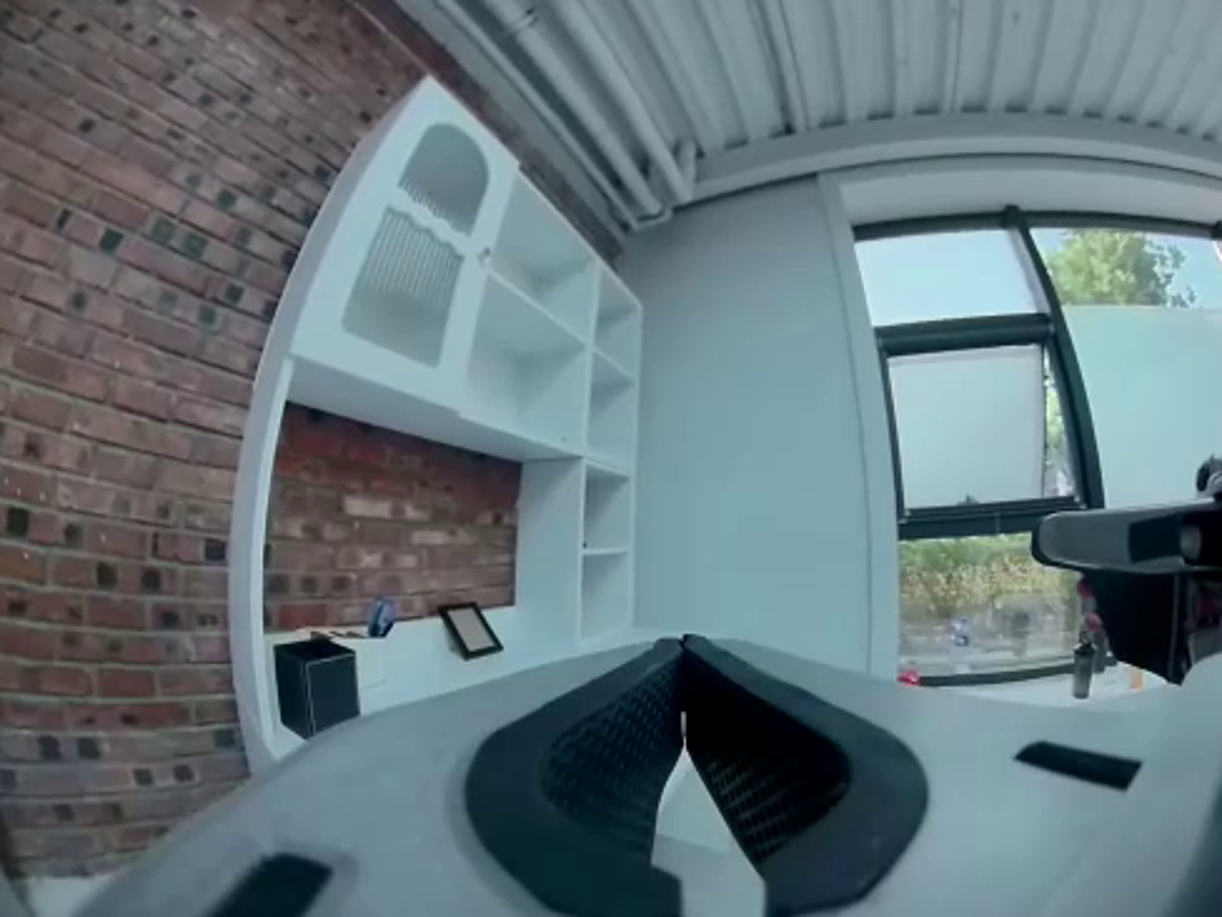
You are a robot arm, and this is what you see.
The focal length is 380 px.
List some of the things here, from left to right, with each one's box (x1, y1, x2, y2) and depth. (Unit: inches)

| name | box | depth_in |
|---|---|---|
| white shelf cabinet | [230, 80, 641, 767] | 22.7 |
| black picture frame | [436, 601, 503, 661] | 30.1 |

